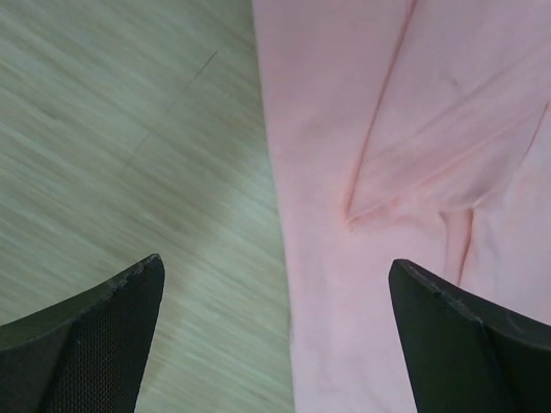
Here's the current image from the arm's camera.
Say whether the spot at pixel column 179, row 88 is located less than 54 centimeters from the camera that shot this.
Answer: Yes.
How far off is the spot at pixel column 179, row 88 from the spot at pixel column 479, row 247? No need to be exact.
Answer: ~21 centimeters.
How much farther from the camera is the spot at pixel column 387, row 290 than the spot at pixel column 540, row 165? No need to be exact.
Answer: ~5 centimeters.
How far apart are the spot at pixel column 156, row 160 and the spot at pixel column 247, row 100 in real space, point to point? No need to be exact.
Answer: ~7 centimeters.
Tell me if the spot at pixel column 247, row 100 is beyond 50 centimeters from the camera.
Answer: No.
Which is closer to where the photo was taken from, the spot at pixel column 263, row 75 or the spot at pixel column 479, row 247?
Answer: The spot at pixel column 263, row 75.
I'd like to know the distance between the spot at pixel column 387, row 290 and the spot at pixel column 263, row 75. No need to be exact.
Answer: ~17 centimeters.
